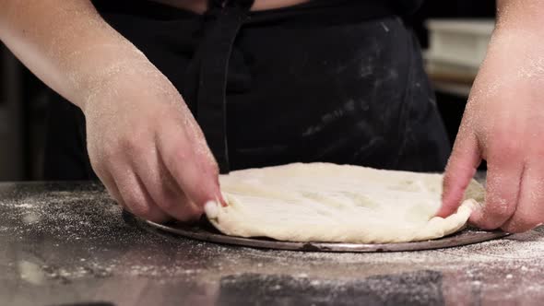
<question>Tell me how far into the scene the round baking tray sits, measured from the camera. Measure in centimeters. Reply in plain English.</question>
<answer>The camera is 97.2 cm from the round baking tray.</answer>
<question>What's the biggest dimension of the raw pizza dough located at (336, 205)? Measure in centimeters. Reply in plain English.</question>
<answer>23.9 cm end to end.</answer>
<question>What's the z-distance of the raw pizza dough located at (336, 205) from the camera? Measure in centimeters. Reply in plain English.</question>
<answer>It's 107.7 cm away.</answer>
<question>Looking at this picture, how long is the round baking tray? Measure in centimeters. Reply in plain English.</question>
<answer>I'd put the round baking tray at 31.3 cm.</answer>
